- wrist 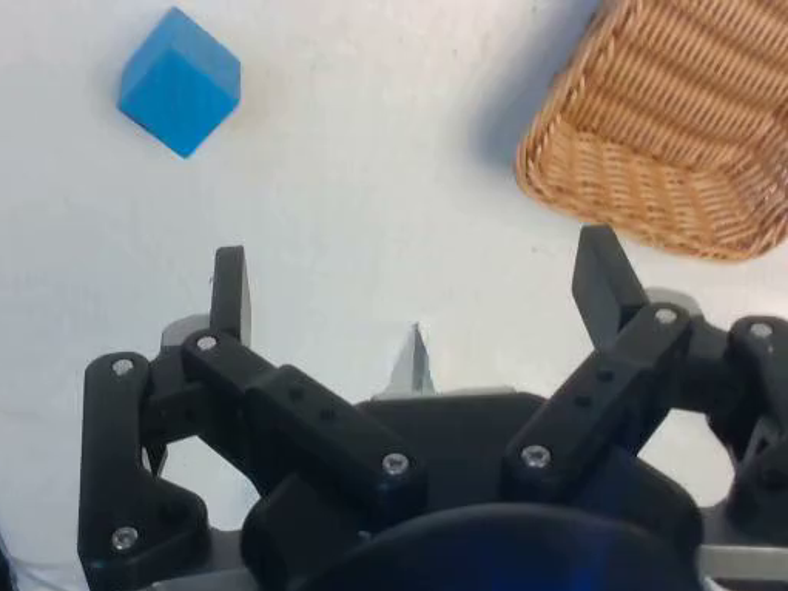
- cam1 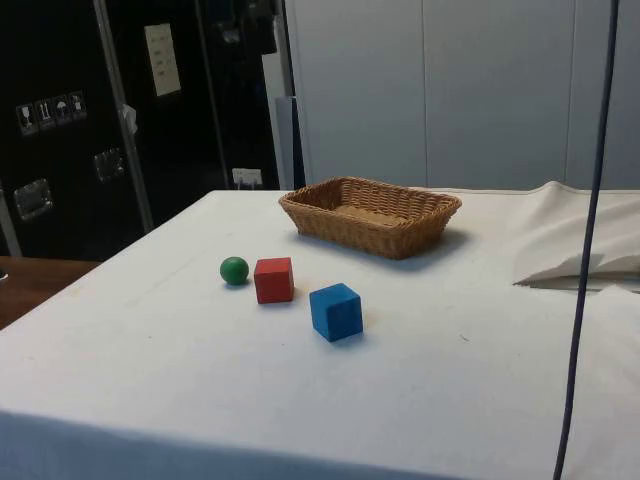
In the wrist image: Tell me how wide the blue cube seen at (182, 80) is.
About 6.6 cm.
